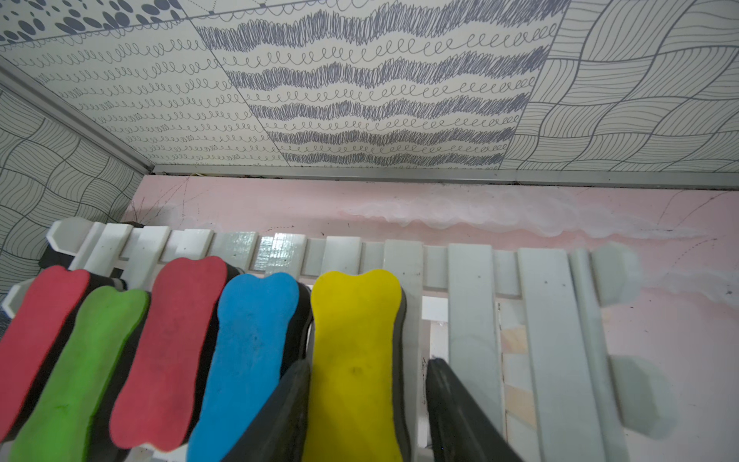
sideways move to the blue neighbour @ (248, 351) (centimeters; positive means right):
-5
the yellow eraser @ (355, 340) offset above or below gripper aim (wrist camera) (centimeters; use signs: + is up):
1
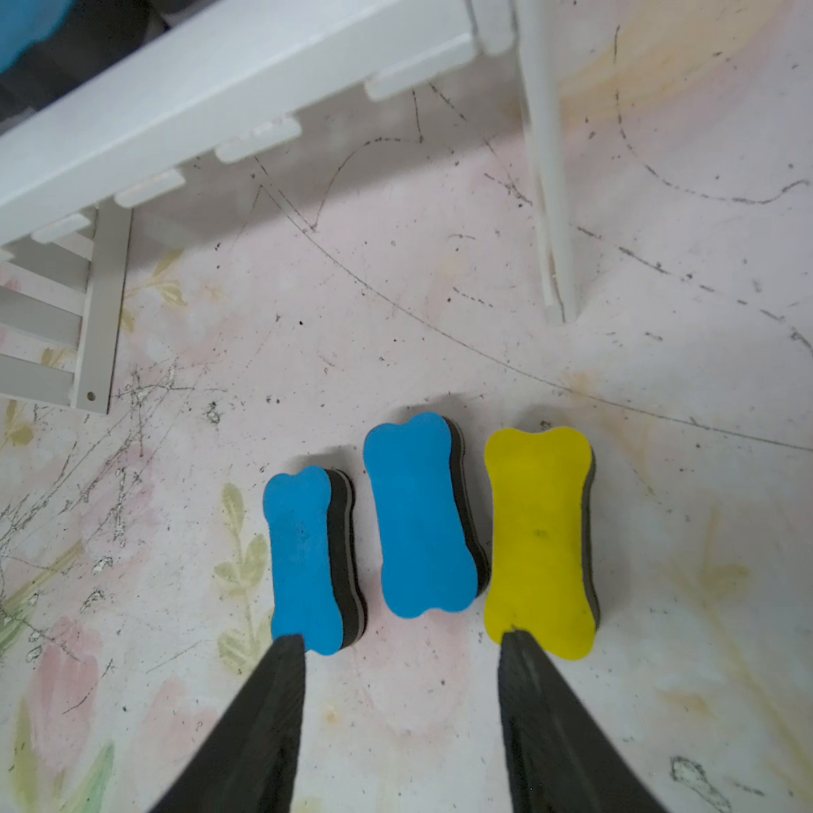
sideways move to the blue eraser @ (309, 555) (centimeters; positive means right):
-4
